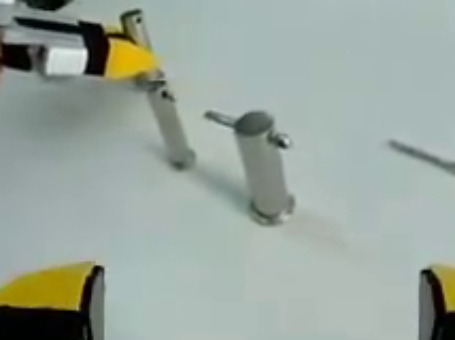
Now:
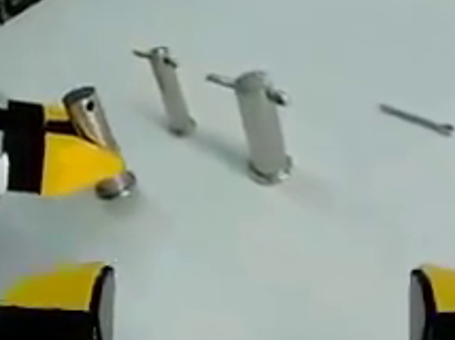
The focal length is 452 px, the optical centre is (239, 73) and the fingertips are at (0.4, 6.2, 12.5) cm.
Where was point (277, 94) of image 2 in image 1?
[279, 138]
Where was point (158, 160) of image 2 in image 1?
[157, 193]
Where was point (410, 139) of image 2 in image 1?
[419, 177]
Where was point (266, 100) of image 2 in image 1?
[268, 143]
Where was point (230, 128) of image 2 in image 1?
[231, 165]
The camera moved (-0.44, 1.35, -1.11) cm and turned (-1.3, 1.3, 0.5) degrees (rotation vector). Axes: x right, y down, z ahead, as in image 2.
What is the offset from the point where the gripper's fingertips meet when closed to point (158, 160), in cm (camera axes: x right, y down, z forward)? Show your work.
In image 1: (157, 193)
Lens distortion: too large to triangulate
Depth ≈ 28.7 cm
Right of the camera ≈ -5.3 cm
Down from the camera ≈ 5.7 cm
Offset = (right, down, depth) - fingertips = (-5.3, 5.7, 28.7) - (0.4, 6.2, 12.5) = (-5.7, -0.5, 16.2) cm
If I closed now, would that point be between the fingertips? no
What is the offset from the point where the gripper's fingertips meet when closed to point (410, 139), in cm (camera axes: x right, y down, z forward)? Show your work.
In image 1: (419, 177)
Lens distortion: too large to triangulate
Depth ≈ 25.9 cm
Right of the camera ≈ 10.4 cm
Down from the camera ≈ 4.1 cm
Offset = (right, down, depth) - fingertips = (10.4, 4.1, 25.9) - (0.4, 6.2, 12.5) = (10.0, -2.1, 13.4) cm
If I closed now, would that point be between the fingertips? no
